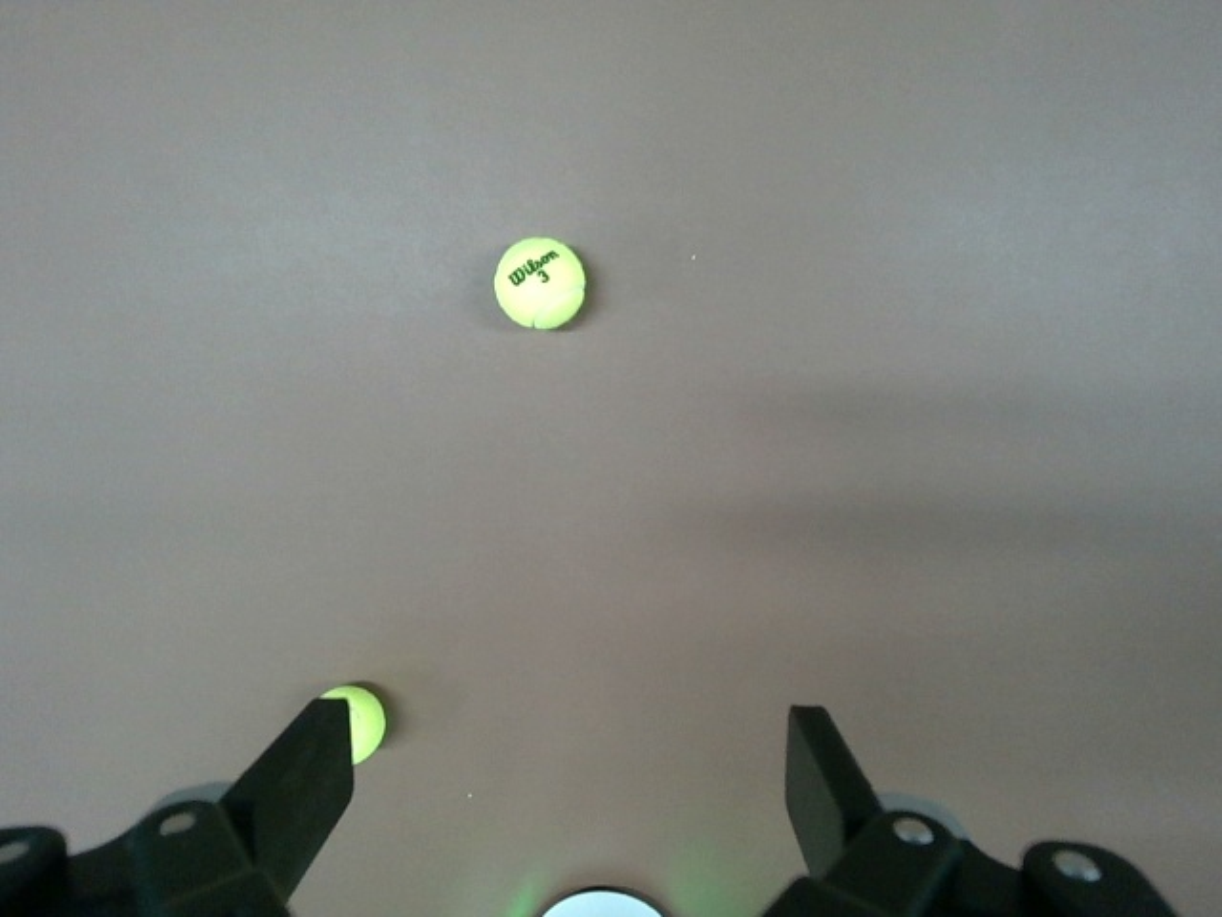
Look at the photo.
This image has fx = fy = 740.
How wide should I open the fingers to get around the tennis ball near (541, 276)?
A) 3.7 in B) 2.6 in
B) 2.6 in

